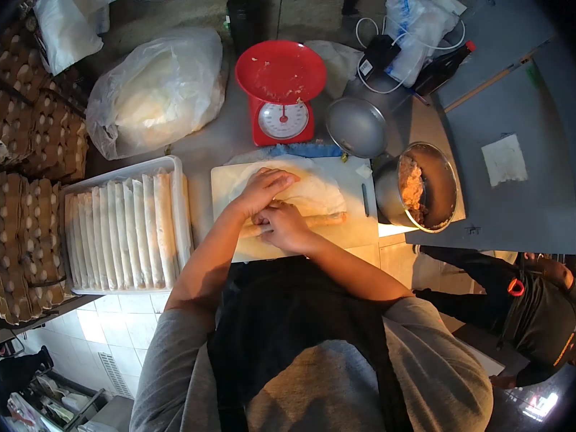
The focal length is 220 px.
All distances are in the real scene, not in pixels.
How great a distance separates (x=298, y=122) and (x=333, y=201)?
192 millimetres

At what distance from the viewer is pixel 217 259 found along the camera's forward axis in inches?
13.04

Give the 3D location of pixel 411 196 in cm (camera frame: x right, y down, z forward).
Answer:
(32.8, -5.2, 51.8)

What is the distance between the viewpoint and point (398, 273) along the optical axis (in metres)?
1.384

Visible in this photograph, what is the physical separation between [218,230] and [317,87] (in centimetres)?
30.4

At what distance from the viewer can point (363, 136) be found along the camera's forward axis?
1.574 ft

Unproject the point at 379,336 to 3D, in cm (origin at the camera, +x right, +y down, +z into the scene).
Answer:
(10.7, 13.5, 20.9)

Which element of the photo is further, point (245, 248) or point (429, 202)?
point (429, 202)

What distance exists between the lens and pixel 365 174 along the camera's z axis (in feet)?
1.597

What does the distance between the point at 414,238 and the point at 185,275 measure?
958 millimetres

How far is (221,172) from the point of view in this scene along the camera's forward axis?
455 mm

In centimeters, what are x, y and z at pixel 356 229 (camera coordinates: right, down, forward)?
(15.7, 3.1, 49.0)

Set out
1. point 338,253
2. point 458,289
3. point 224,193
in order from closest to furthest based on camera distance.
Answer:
point 338,253 → point 224,193 → point 458,289

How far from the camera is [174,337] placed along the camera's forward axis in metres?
0.210

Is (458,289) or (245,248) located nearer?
(245,248)

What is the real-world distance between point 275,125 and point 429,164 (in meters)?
0.400

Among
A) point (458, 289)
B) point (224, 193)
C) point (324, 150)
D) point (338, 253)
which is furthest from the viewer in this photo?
point (458, 289)

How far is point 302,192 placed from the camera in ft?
1.569

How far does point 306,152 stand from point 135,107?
0.427 metres

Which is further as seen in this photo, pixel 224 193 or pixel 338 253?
pixel 224 193

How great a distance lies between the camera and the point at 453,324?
0.947 metres

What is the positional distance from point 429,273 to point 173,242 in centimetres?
166.0

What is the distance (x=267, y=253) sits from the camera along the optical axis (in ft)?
1.542
